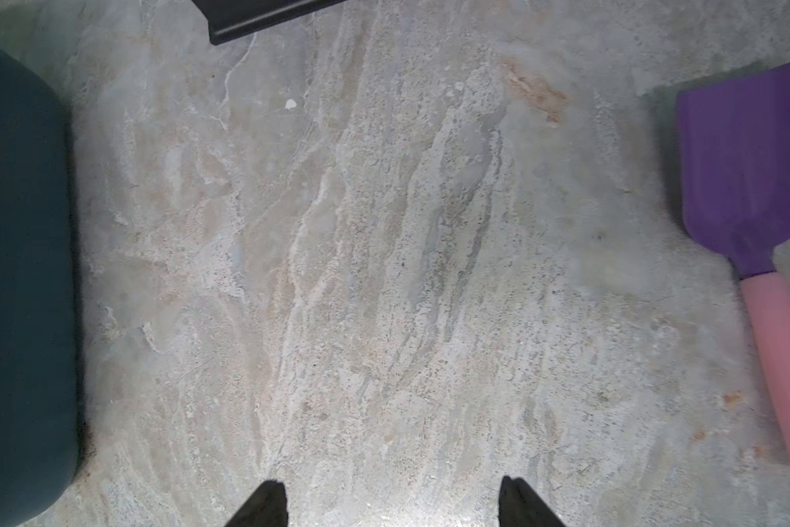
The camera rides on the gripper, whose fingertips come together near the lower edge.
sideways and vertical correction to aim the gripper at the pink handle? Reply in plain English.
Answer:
Lining the jaws up with the pink handle requires a translation of 196 millimetres right and 5 millimetres up.
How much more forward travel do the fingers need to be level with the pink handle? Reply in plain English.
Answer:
Projected onto the approach axis, the distance from the fingertips to the pink handle comes to 90 millimetres.
